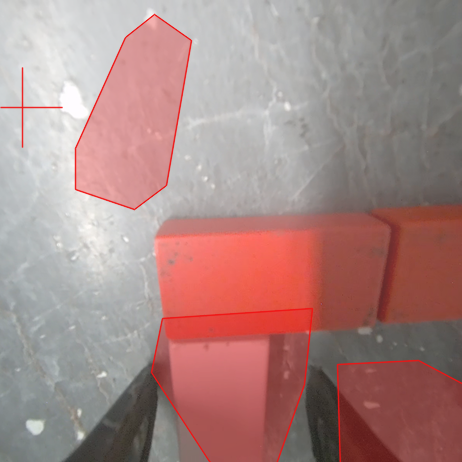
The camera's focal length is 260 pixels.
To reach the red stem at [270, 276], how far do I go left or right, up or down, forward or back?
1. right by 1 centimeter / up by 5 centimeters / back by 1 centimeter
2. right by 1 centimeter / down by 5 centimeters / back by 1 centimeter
1
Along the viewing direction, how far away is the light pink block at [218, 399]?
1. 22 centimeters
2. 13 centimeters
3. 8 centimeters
3
